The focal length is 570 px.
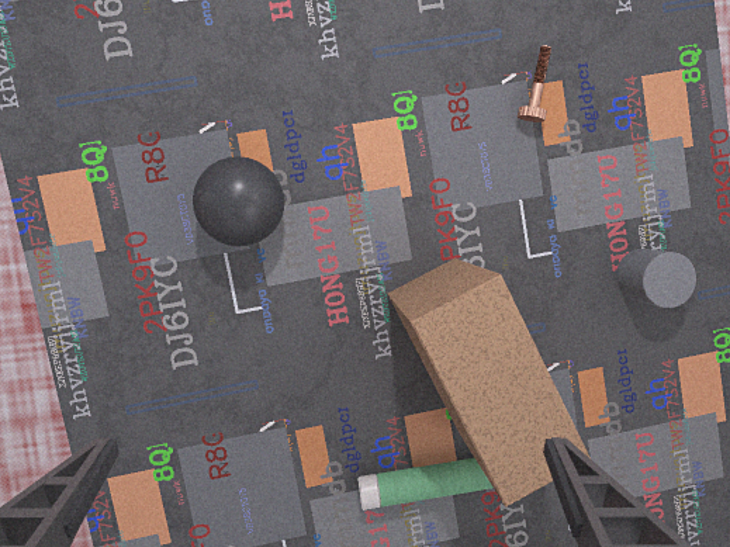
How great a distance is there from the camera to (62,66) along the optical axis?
0.28 m

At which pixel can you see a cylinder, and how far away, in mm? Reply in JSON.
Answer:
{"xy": [656, 277], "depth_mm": 286}

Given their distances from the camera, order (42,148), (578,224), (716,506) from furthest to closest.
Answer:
(716,506) → (578,224) → (42,148)

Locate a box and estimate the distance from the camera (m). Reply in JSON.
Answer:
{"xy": [487, 373], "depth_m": 0.230}

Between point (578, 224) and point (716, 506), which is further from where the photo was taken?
point (716, 506)

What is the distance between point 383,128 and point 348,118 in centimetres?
1.9

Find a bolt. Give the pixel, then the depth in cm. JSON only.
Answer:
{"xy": [536, 90], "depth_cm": 28.8}

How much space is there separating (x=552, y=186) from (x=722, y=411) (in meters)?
0.17

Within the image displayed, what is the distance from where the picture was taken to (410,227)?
30.0 centimetres

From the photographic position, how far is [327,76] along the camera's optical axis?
28.8cm

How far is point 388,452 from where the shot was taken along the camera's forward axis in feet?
1.03

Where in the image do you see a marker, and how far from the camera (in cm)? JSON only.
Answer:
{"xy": [422, 483], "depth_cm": 30.0}

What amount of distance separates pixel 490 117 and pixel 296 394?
0.18 meters

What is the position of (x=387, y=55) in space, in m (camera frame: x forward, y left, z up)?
(0.290, -0.012, 0.113)

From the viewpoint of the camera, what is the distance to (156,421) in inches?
11.86

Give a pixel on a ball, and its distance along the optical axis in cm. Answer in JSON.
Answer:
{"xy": [238, 201], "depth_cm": 25.0}

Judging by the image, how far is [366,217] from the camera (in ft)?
0.98

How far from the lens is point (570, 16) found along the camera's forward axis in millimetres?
295

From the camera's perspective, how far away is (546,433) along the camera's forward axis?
0.769ft

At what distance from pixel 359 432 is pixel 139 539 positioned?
5.08 inches

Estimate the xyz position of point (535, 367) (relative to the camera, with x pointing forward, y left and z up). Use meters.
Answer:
(0.231, -0.070, -0.038)
